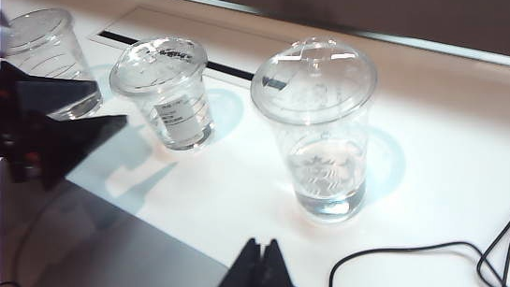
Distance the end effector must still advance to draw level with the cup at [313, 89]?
20.0 centimetres
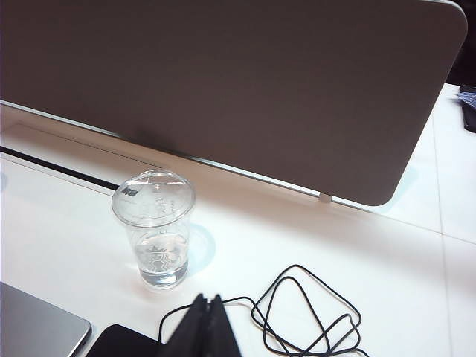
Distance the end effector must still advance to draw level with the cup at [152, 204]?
24.9 centimetres
